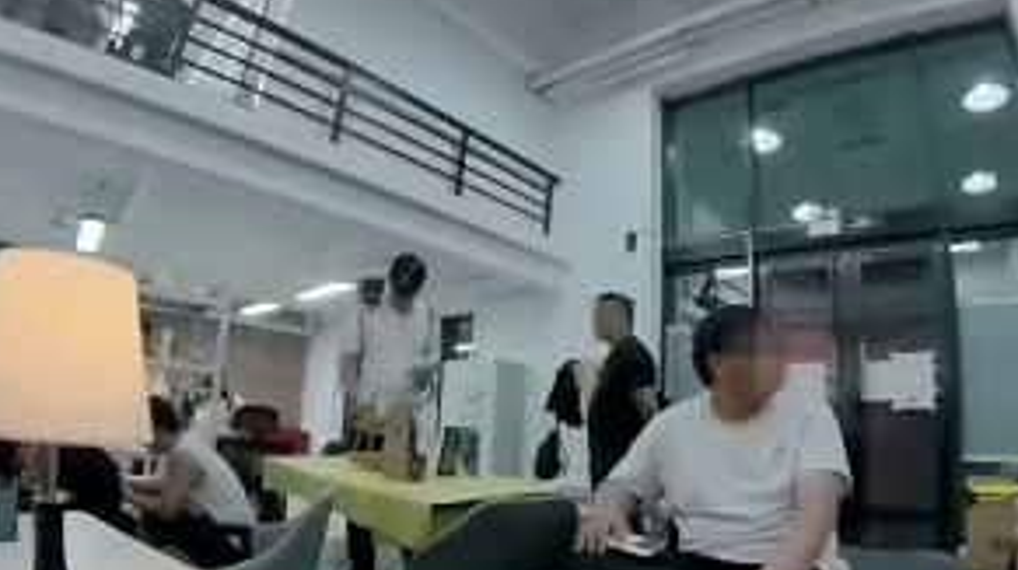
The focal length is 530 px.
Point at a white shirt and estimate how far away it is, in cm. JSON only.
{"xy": [725, 480], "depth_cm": 128.3}
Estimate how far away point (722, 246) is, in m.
4.963
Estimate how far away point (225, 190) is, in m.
3.203
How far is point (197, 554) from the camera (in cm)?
186.1
